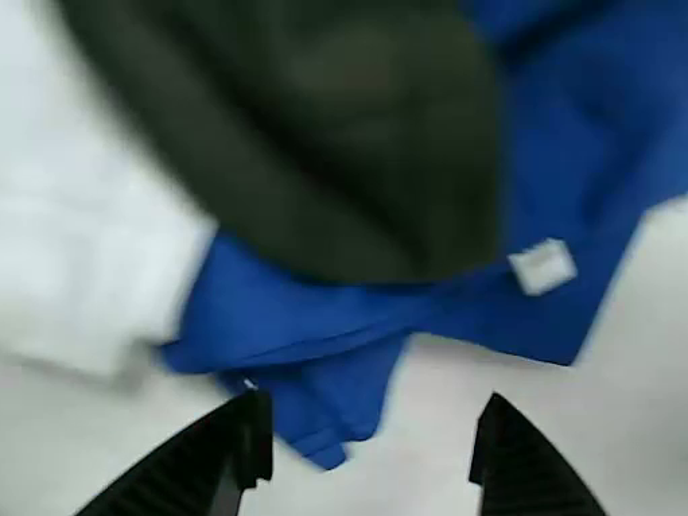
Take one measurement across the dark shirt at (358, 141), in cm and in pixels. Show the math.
Actual span ≈ 9.9 cm
Edge pixels: (147, 141), (500, 141)
Apparent span = 500 - 147 = 353 px
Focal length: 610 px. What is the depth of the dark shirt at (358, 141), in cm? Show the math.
Distance = focal length * actual span / apparent span = 610 * 9.9 / 353 = 17.1 cm
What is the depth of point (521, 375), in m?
0.201
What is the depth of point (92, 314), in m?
0.198
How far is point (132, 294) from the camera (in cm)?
19.5
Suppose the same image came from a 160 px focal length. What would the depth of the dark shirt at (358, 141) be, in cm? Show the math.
Distance = focal length * actual span / apparent span = 160 * 9.9 / 353 = 4.5 cm
